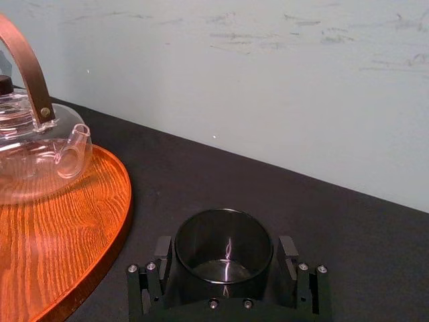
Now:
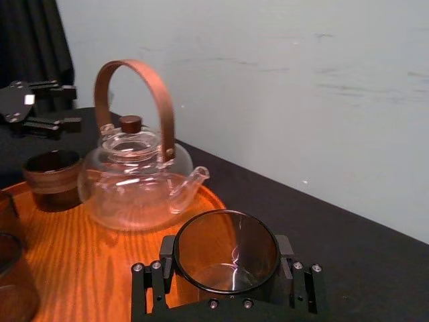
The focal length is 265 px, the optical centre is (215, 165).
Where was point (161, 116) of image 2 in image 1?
[22, 69]
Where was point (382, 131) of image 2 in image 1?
[271, 77]
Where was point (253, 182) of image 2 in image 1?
[164, 143]
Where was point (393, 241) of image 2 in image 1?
[287, 180]
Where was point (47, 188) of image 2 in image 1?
out of view
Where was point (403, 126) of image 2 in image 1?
[287, 70]
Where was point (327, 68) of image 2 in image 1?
[216, 16]
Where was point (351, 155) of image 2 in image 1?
[249, 104]
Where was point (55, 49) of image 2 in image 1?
out of view
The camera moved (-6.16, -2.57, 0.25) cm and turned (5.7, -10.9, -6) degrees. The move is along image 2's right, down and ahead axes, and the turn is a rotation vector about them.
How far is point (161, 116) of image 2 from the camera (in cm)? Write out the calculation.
Same point in image 1: (22, 69)
Lens distortion: small
Corrected for the turn = (22, 69) rotated by (-5.7, 10.9, 6) degrees = (103, 92)
Disparity in x = 103 - 161 = -58 px
Pixels from centre = 103 - 215 = -112 px
Depth = (focal length * move right - pixels from centre * move ahead) / disparity = (265 * (-6.16) - (-112) * 0.25) / (-58) = (-1632.4 - (-28)) / (-58) = -1604.4 / (-58) = 27.7 cm
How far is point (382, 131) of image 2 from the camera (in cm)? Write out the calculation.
Same point in image 1: (271, 77)
Lens distortion: small
Corrected for the turn = (271, 77) rotated by (-5.7, 10.9, 6) degrees = (332, 110)
Disparity in x = 332 - 382 = -50 px
Pixels from centre = 332 - 215 = 117 px
Depth = (focal length * move right - pixels from centre * move ahead) / disparity = (265 * (-6.16) - 117 * 0.25) / (-50) = (-1632.4 - 29.25) / (-50) = -1661.65 / (-50) = 33.2 cm
